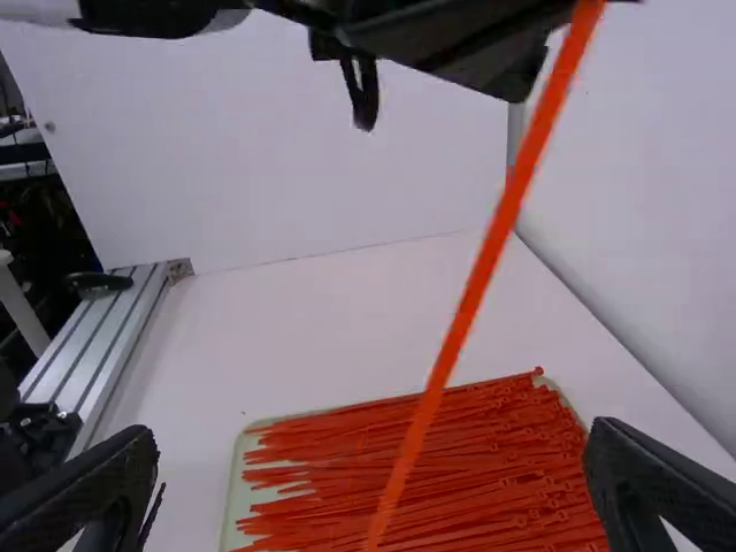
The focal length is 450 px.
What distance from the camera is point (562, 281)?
2.473 feet

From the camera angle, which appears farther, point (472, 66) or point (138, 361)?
point (138, 361)

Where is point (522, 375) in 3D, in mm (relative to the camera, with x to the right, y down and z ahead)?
(183, 113, 538)

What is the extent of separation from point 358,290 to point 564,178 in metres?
0.37

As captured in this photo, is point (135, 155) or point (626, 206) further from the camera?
point (135, 155)

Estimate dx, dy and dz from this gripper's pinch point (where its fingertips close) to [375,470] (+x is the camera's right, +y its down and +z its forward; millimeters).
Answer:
(5, 156, 358)

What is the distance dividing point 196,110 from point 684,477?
2.546 feet

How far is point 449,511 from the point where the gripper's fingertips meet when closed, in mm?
363

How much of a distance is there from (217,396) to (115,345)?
0.18m

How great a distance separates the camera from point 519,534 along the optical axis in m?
0.38

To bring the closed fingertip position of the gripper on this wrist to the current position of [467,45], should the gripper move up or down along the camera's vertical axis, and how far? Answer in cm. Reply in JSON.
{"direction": "up", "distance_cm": 9.5}

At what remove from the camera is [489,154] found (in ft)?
2.69

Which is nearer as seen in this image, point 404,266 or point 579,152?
point 579,152

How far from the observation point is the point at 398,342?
62.6cm

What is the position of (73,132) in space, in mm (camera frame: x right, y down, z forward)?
(-463, -232, 697)

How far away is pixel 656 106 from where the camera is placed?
0.50 m

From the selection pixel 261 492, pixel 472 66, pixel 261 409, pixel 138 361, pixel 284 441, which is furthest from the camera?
pixel 138 361

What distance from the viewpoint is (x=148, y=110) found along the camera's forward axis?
69.8cm

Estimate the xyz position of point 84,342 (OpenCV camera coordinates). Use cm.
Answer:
(-40.3, 8.6, 63.2)

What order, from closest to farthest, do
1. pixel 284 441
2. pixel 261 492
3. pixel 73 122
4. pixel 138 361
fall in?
pixel 261 492, pixel 284 441, pixel 138 361, pixel 73 122

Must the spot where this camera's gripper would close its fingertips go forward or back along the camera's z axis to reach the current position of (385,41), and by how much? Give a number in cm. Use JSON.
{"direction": "forward", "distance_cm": 2.4}

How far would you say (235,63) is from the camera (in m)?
0.68

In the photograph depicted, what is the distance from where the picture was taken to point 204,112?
0.71 m

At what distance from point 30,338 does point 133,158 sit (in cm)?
64.6

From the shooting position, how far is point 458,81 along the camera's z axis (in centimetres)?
13.8

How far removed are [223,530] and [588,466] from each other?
1.373 feet
